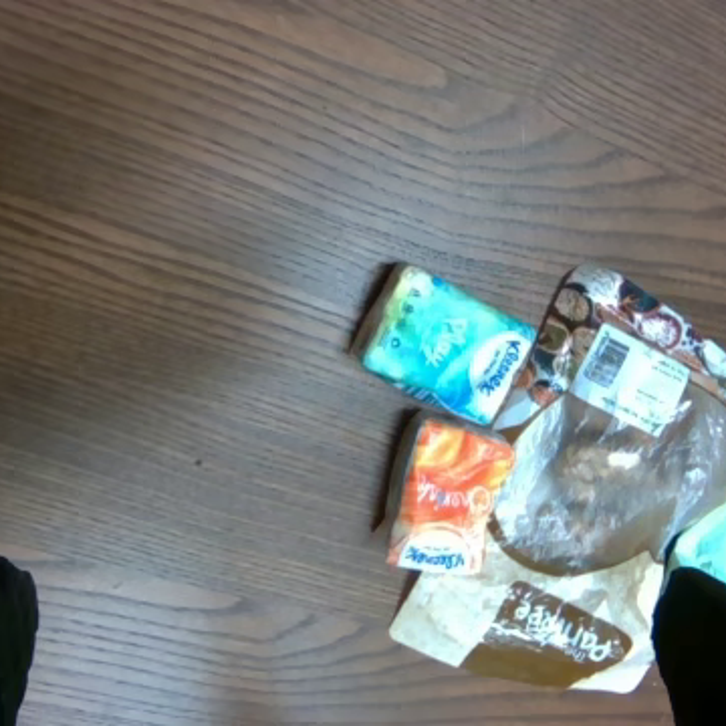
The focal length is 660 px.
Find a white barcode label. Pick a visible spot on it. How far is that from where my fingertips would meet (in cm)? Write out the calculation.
Where the fingertips would meet: at (333, 597), depth ≈ 9.5 cm
White barcode label: at (630, 382), depth ≈ 32.6 cm
Ahead = object depth − fingertip depth = 32.6 − 9.5 = 23.1 cm
Right of the fingertips ≈ 14.5 cm
Down from the fingertips ≈ -2.5 cm
Straight-line distance = √(ahead² + right² + down²) = √(23.1² + 14.5² + (-2.5)²) = 27.4 cm
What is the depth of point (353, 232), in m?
0.32
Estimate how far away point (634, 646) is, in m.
0.34
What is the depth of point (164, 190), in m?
0.30
